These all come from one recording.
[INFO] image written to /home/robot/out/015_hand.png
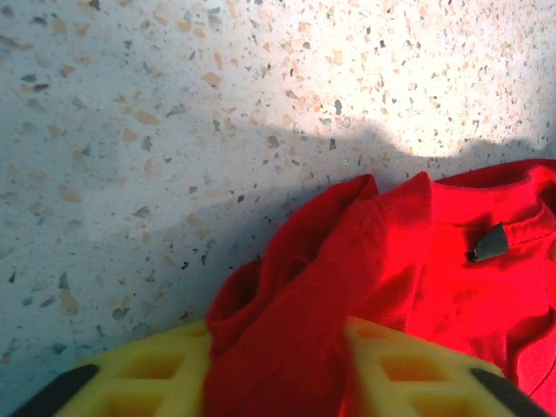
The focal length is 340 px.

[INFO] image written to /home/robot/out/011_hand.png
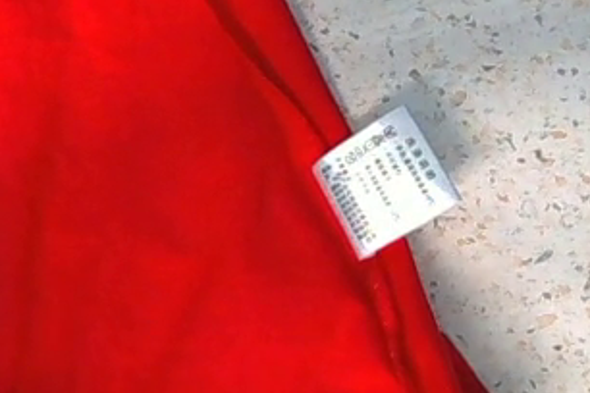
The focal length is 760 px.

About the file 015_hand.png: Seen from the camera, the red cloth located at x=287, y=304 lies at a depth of 3 inches.
